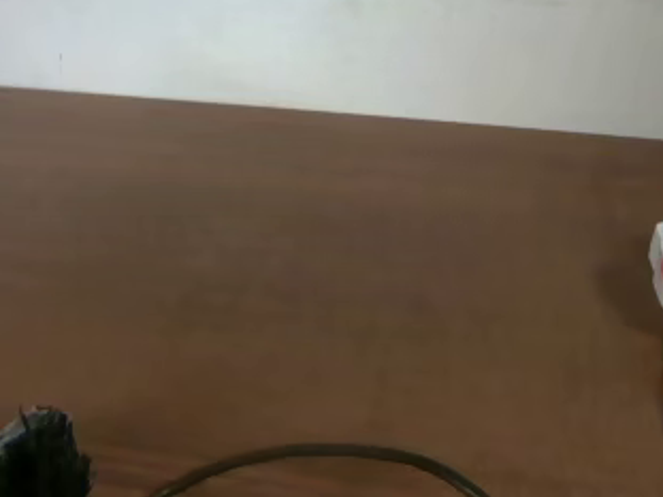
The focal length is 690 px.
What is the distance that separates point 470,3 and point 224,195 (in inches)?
10.04

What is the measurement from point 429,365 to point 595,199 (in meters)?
0.23

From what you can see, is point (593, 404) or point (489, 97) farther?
point (489, 97)

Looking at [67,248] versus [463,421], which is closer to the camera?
[463,421]

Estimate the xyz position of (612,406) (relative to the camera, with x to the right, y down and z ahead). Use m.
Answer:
(0.137, 0.077, 0.329)

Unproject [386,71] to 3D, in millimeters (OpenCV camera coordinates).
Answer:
(49, -155, 597)

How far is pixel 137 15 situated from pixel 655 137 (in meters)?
0.47

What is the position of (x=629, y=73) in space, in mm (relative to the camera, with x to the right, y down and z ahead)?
(255, -149, 557)

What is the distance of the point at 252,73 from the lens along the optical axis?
24.51 inches

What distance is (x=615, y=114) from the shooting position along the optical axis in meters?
0.58

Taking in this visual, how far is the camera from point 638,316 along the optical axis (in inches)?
15.16

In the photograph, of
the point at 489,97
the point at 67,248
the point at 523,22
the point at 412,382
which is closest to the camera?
the point at 412,382

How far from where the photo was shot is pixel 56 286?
1.372 ft

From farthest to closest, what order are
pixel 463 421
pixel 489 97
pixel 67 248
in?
pixel 489 97 → pixel 67 248 → pixel 463 421

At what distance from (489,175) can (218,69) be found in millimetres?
265

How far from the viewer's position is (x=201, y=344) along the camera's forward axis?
37.3cm

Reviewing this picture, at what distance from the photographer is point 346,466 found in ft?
1.00

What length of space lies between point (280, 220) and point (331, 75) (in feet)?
0.64

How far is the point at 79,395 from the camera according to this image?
34.5 centimetres

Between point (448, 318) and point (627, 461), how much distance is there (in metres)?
0.12

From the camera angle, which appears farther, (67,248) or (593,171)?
(593,171)

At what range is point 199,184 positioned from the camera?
20.38 inches

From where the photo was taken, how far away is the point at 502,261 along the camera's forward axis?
0.43 meters
